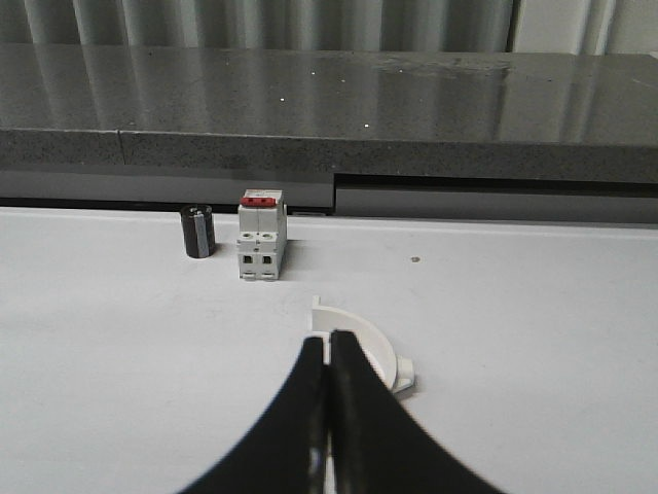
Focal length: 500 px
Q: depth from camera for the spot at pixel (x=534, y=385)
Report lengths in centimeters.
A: About 35.0 centimeters.
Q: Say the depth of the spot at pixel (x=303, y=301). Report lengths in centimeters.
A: Roughly 43.5 centimeters from the viewpoint.
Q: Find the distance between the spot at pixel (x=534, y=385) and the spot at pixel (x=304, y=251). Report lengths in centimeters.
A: They're about 24.2 centimeters apart.
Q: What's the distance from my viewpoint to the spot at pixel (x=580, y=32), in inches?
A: It's 40.2 inches away.
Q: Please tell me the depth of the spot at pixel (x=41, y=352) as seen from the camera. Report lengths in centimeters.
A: Depth: 37.9 centimeters.
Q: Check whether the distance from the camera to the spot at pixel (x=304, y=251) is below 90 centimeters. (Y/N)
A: Y
